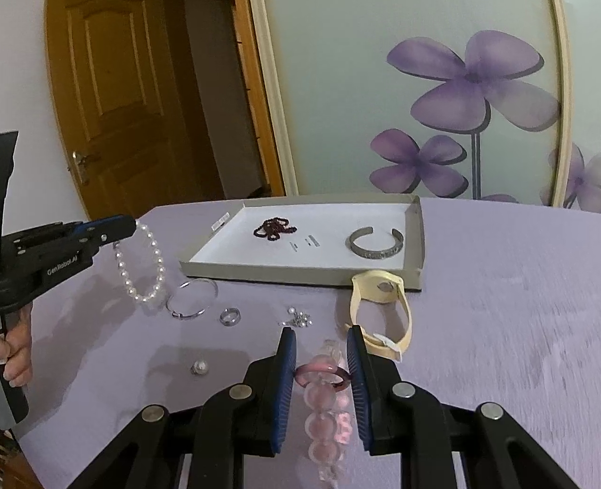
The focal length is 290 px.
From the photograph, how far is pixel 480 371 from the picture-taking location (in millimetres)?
177

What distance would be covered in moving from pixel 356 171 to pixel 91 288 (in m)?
0.722

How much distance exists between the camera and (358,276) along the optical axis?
256 millimetres

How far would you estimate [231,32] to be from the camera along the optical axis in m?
2.103

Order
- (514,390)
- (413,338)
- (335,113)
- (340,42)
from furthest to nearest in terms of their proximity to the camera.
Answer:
(335,113), (340,42), (413,338), (514,390)

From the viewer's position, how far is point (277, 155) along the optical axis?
2.819 ft

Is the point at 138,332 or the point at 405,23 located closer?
the point at 138,332

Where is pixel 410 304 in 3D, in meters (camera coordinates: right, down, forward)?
(0.103, 0.056, 0.258)

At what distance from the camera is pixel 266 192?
9.583 ft

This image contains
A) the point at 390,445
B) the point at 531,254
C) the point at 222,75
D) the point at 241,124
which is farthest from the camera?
the point at 241,124

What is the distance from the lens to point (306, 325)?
0.261 metres

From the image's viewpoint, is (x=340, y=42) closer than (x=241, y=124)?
Yes

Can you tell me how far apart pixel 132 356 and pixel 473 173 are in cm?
84.1

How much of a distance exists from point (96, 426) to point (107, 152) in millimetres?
1435

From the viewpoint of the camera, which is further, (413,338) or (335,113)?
(335,113)

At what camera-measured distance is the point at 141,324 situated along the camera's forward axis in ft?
0.994

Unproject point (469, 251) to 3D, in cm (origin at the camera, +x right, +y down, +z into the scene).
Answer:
(20.1, 0.6, 30.8)

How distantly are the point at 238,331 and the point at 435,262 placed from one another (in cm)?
22.5

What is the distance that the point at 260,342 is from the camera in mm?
255

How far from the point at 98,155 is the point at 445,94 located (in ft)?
4.832

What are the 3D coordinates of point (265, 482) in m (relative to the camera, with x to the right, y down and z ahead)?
(-0.026, 0.152, 0.142)

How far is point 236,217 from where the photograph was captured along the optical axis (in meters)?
0.486

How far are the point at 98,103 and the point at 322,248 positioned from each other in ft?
4.825
